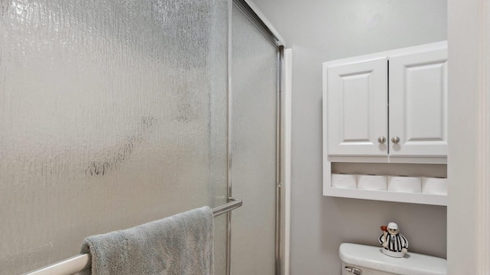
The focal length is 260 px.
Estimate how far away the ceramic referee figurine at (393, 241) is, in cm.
122.5
